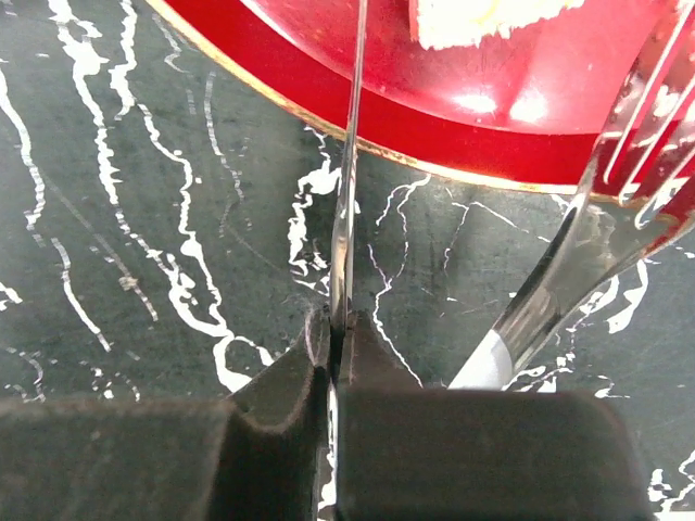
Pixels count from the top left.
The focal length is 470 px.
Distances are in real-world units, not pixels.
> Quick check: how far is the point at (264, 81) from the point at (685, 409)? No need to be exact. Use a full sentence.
The actual distance between the point at (264, 81) and the point at (685, 409) is close to 226 mm.
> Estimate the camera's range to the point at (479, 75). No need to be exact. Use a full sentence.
The point at (479, 75) appears at a camera distance of 136 mm.
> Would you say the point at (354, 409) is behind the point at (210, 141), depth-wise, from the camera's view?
No.
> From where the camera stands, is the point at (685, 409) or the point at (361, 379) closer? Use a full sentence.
Of the point at (685, 409) and the point at (361, 379), the one in front from the camera's view is the point at (361, 379).
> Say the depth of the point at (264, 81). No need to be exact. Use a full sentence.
Looking through the camera, the point at (264, 81) is about 121 mm away.
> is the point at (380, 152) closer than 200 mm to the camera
Yes.
